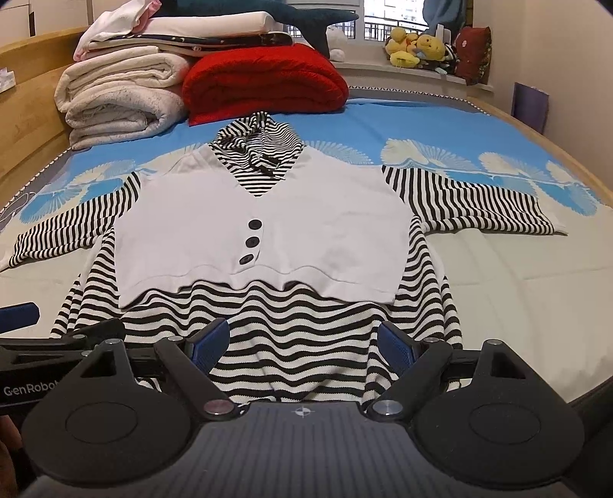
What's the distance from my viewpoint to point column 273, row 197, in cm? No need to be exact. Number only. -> 48
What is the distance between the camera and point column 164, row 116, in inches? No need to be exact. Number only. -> 32
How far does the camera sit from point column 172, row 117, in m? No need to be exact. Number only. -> 0.85
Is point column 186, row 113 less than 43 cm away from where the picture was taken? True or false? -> false
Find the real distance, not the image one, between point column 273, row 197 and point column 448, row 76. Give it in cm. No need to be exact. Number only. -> 138
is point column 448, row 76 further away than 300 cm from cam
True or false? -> false
